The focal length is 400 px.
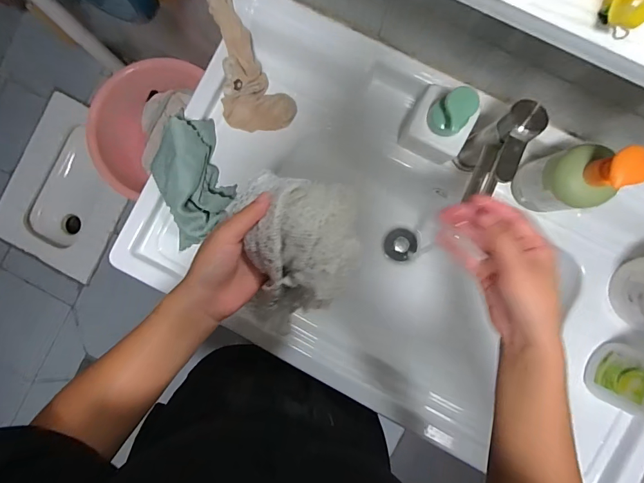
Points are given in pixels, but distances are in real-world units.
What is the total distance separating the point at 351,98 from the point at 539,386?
0.458 meters

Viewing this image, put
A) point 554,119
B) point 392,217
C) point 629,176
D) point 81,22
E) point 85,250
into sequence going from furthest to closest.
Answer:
point 85,250
point 81,22
point 392,217
point 554,119
point 629,176

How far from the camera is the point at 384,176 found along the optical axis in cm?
71.2

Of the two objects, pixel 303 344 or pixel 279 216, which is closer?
pixel 279 216

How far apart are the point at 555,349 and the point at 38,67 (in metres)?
1.736

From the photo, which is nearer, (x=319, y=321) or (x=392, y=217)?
(x=319, y=321)

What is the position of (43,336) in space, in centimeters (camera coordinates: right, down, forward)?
(-94.5, 32.3, 128.5)

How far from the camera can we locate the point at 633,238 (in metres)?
0.598

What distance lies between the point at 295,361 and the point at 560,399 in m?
0.330

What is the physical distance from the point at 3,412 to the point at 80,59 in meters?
1.221

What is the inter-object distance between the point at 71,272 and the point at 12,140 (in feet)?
1.785

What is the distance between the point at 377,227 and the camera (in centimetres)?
74.9

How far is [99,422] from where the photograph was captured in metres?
0.311

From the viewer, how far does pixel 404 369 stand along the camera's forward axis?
30.02 inches

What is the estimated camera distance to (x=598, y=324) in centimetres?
62.6

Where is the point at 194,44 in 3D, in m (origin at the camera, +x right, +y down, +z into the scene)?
(-0.346, -0.529, 1.058)

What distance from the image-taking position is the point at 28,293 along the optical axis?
4.187 ft

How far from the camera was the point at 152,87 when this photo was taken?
1.053 m

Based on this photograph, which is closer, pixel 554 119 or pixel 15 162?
pixel 554 119

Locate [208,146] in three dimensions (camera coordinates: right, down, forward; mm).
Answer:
(-169, -139, 581)

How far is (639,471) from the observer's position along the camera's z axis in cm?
58.0

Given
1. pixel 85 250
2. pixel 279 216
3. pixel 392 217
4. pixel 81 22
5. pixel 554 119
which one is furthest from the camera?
pixel 85 250

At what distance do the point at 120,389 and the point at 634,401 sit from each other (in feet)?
1.880
